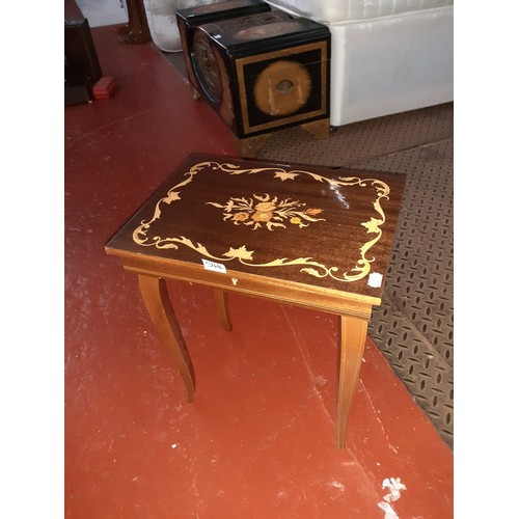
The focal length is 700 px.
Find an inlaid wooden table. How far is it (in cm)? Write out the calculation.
Pixel: (268, 247)
Edge pixels: (116, 235), (388, 257)
Size in pixels = √((388 - 116)² + (257 - 235)²) = 273 px
Physical size ≈ 44.2 cm
Depth = focal length × physical size / size in pixels = 700 × 44.2 / 273 = 113.3 cm
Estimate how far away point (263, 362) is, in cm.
139.2
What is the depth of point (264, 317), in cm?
148.7
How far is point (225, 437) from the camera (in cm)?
128.4
